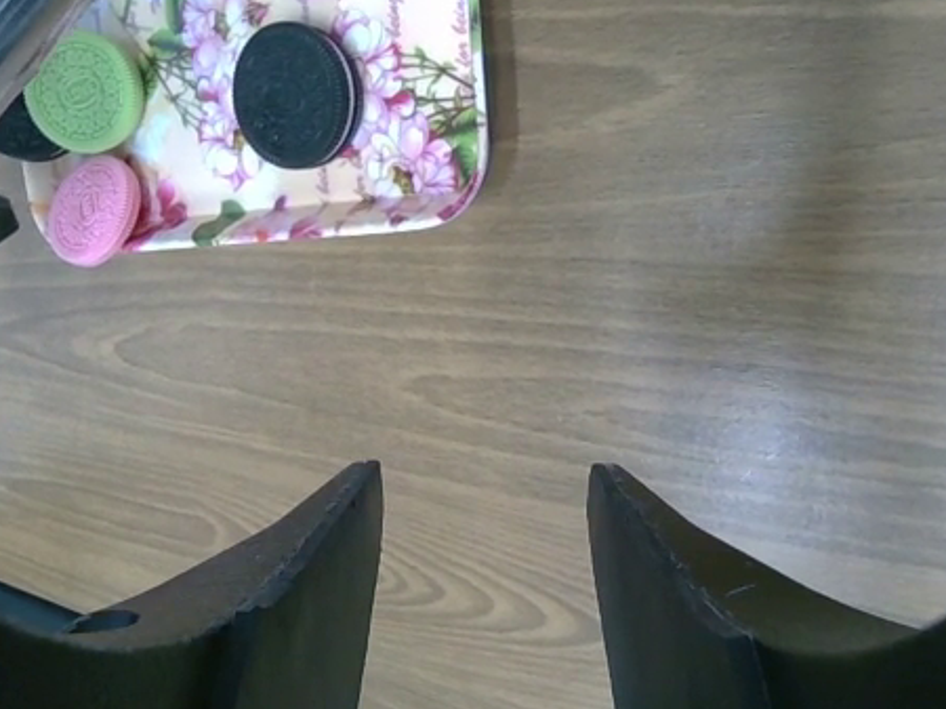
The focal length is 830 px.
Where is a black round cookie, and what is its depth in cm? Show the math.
Position in the image: (297, 85)
Edge pixels: (298, 24), (298, 169)
Span in the image = 169 - 24 = 145 px
True span ~ 4.5 cm
Depth = focal length * true span / span in the image = 830 * 4.5 / 145 = 25.8 cm
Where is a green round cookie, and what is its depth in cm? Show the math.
Position in the image: (87, 93)
Edge pixels: (57, 144), (121, 50)
Span in the image = sqrt((121 - 57)**2 + (144 - 50)**2) = 114 px
True span ~ 4.4 cm
Depth = focal length * true span / span in the image = 830 * 4.4 / 114 = 32.0 cm
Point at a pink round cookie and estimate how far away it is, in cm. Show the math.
Position in the image: (95, 205)
Edge pixels: (69, 262), (120, 160)
Span in the image = sqrt((120 - 69)**2 + (262 - 160)**2) = 114 px
True span ~ 4.4 cm
Depth = focal length * true span / span in the image = 830 * 4.4 / 114 = 32.0 cm
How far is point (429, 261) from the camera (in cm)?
27.1
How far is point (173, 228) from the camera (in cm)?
30.9
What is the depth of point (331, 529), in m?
0.105
